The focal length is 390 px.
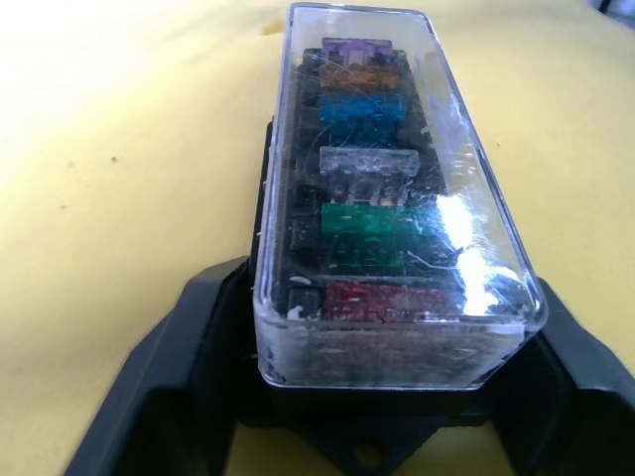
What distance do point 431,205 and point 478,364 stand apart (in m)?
0.030

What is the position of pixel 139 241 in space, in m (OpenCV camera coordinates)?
(-0.050, 0.000, 0.110)

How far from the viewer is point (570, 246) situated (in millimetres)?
112

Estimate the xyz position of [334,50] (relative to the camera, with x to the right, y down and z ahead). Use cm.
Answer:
(0.5, -5.5, 11.1)

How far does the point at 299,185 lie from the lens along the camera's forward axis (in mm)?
78

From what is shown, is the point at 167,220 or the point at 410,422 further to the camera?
the point at 167,220

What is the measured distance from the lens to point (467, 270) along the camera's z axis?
0.215ft

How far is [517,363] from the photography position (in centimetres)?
6.8

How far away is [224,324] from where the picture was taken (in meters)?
0.068

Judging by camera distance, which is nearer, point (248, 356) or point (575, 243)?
point (248, 356)

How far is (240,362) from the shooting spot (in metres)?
0.075

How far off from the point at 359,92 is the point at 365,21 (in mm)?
39

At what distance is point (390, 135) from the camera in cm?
9.1

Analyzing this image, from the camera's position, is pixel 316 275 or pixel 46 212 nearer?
pixel 316 275

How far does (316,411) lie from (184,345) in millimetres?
28

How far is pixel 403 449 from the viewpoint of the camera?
0.071 meters

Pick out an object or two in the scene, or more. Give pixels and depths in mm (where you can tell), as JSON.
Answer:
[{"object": "small fuses", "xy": [363, 164], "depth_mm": 84}, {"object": "clear cover", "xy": [381, 197]}, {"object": "fuse box", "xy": [372, 238], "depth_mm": 71}]

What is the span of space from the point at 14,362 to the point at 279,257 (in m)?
0.070
